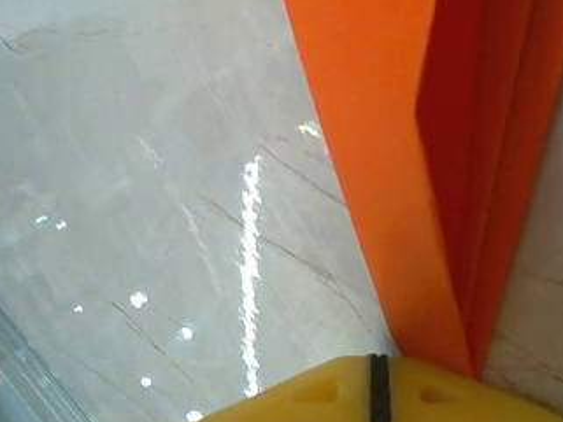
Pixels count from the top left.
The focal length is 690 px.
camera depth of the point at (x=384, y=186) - 2.9 inches.
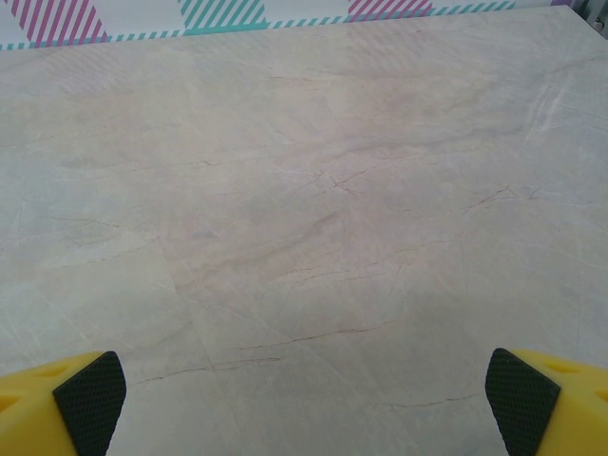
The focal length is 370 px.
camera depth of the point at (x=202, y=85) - 12.1 inches.
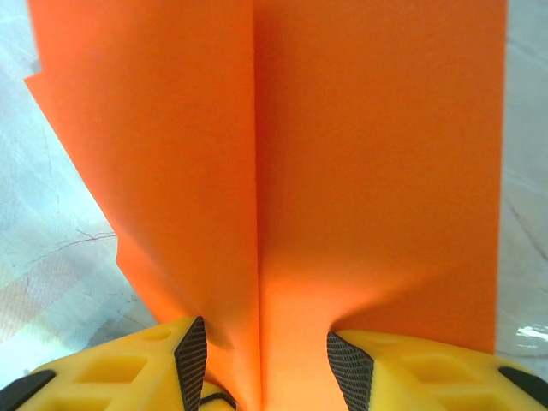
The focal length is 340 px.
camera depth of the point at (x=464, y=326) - 2.4 inches.
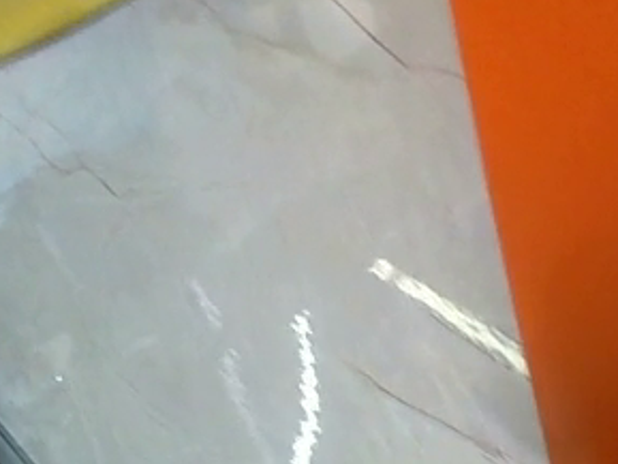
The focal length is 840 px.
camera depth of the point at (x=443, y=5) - 3.3 inches.
